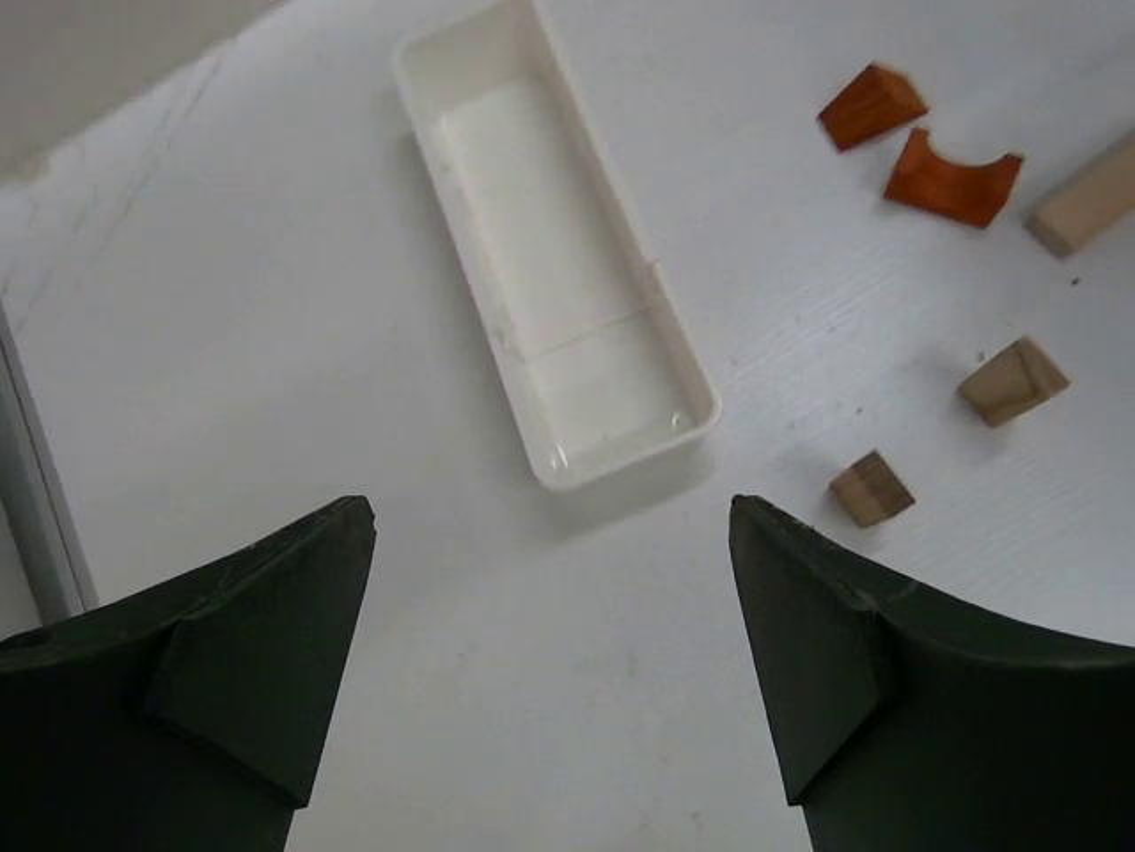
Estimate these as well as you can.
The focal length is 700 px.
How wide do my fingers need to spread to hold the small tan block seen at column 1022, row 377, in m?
Side to side, the width of the small tan block seen at column 1022, row 377 is about 0.029 metres.

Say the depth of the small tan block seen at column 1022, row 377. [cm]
From the viewpoint of this photo, the small tan block seen at column 1022, row 377 is 31.3 centimetres away.

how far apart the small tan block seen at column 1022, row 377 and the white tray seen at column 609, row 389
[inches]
A straight line from the small tan block seen at column 1022, row 377 to the white tray seen at column 609, row 389 would be 8.1 inches long.

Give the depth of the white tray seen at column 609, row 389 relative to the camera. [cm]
In this image, the depth of the white tray seen at column 609, row 389 is roughly 40.4 centimetres.

